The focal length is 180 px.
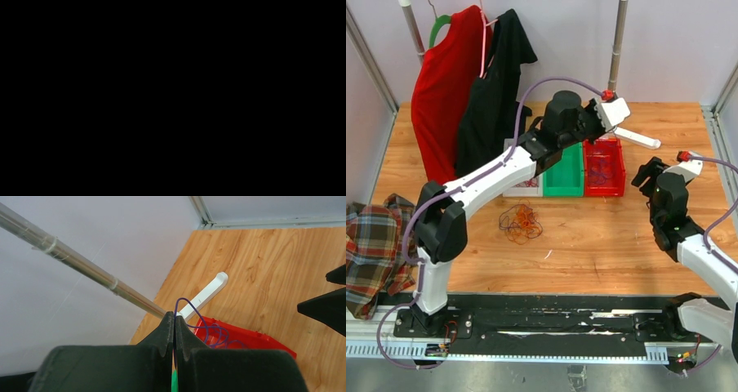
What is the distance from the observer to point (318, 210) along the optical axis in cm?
47.2

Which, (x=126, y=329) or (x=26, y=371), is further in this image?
(x=126, y=329)

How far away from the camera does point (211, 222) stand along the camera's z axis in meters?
0.680

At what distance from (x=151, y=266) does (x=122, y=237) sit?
130 millimetres

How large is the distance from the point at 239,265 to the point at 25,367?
55.9 cm

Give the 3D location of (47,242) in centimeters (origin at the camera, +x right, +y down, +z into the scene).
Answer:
(-14.4, -6.0, 19.4)

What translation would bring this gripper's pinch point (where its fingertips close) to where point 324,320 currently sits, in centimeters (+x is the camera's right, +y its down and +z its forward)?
(15.4, 0.7, 3.1)

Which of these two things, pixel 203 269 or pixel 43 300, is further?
pixel 203 269

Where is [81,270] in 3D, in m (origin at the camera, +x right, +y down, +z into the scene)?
(-0.128, -0.034, 0.235)

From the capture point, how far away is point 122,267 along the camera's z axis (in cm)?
48.5

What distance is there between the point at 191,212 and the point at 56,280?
0.497 metres

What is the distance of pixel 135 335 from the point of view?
55.4 cm

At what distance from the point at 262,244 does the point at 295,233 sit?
7.9cm

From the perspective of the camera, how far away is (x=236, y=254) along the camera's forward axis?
51.2cm

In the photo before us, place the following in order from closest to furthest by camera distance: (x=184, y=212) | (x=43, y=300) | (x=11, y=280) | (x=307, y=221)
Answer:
(x=11, y=280) < (x=43, y=300) < (x=307, y=221) < (x=184, y=212)

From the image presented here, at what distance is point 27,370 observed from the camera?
0.368m

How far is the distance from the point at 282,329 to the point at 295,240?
0.240m

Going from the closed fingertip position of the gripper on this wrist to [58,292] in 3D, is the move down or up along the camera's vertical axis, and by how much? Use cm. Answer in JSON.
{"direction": "up", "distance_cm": 2.5}

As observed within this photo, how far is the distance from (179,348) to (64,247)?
0.207 metres

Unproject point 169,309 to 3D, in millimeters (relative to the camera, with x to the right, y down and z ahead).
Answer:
(-19, 41, 536)

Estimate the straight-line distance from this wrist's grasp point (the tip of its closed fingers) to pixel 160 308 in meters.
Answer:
0.252

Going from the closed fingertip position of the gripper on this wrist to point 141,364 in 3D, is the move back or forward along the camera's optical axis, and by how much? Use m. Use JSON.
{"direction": "back", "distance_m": 0.116}

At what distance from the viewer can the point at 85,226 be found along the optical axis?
0.393m

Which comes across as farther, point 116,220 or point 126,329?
point 126,329

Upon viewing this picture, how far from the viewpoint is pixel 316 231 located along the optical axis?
42.3cm

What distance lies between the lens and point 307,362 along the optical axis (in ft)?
1.027

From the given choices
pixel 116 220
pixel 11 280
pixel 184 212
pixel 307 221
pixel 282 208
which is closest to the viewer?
pixel 11 280
